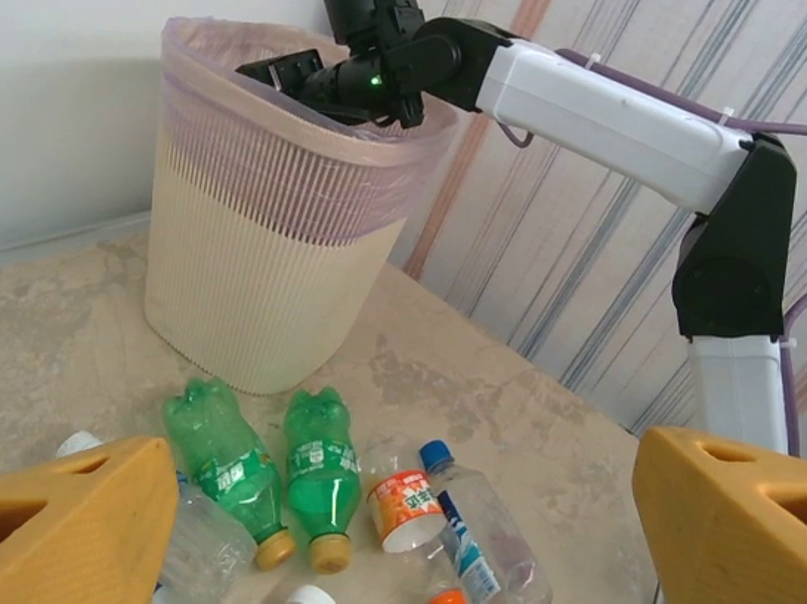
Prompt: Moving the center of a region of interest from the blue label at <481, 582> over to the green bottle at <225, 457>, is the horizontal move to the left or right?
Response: left

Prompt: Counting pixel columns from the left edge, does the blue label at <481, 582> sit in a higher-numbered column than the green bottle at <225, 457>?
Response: yes

